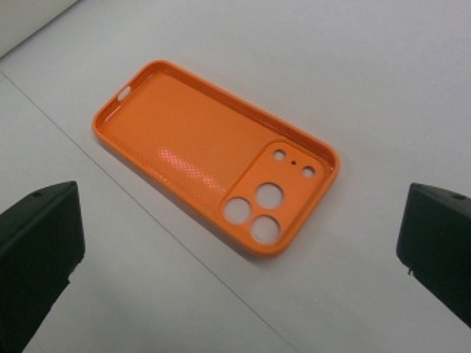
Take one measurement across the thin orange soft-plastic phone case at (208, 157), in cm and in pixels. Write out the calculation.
Real size: about 7.7 cm
Edges: (179, 200), (246, 103)
Apparent size = sqrt((246 - 179)^2 + (200 - 103)^2) = 118 px
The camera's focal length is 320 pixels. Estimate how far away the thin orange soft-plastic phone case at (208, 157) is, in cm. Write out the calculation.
Depth = focal length * real size / apparent size = 320 * 7.7 / 118 = 20.9 cm
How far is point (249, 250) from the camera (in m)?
0.18
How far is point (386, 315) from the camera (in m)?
0.16
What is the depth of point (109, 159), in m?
0.22
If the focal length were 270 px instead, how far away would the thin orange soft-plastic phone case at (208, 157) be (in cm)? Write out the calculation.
Depth = focal length * real size / apparent size = 270 * 7.7 / 118 = 17.6 cm
